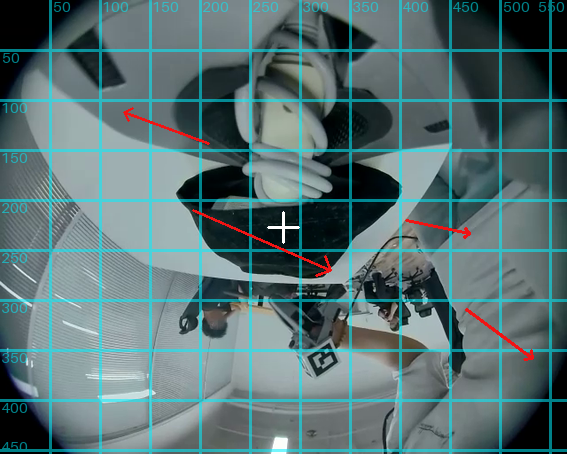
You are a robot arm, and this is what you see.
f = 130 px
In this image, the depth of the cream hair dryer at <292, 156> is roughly 7.6 cm.
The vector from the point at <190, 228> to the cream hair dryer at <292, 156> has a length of 27.5 cm.
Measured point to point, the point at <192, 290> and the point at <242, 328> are 188.0 cm apart.
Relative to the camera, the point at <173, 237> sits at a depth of 28.9 cm.
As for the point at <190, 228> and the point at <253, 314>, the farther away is the point at <253, 314>.
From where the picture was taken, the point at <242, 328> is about 251.6 cm away.
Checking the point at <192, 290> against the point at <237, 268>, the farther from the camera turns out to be the point at <192, 290>.
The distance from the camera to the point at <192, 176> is 15.8 cm.
